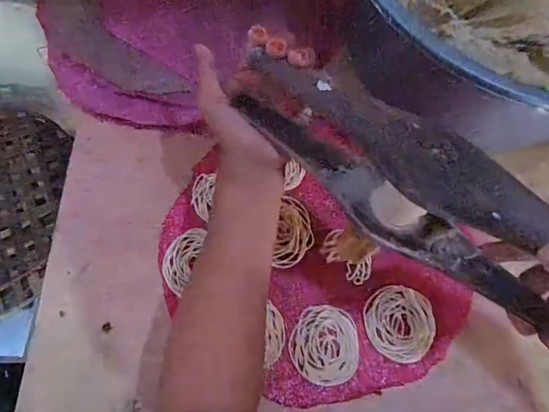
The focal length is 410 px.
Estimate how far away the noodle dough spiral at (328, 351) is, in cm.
43.0
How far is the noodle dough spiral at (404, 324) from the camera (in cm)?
44.4
